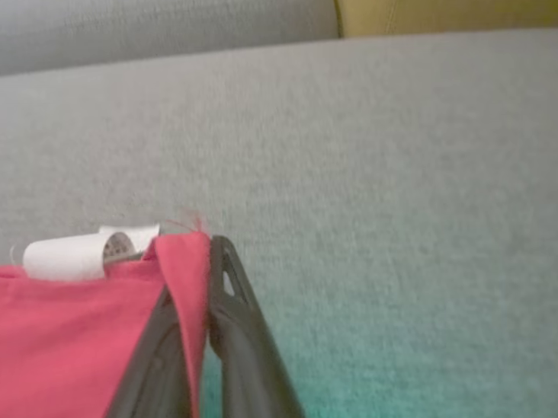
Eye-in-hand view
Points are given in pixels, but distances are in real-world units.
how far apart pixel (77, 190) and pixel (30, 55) 32.8 centimetres.
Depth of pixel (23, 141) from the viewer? 18.5 centimetres.
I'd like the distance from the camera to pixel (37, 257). 12.4 centimetres.
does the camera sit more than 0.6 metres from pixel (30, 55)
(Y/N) N.
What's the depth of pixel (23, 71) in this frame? 38.2 centimetres.
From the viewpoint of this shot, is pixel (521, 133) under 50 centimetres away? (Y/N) Y.
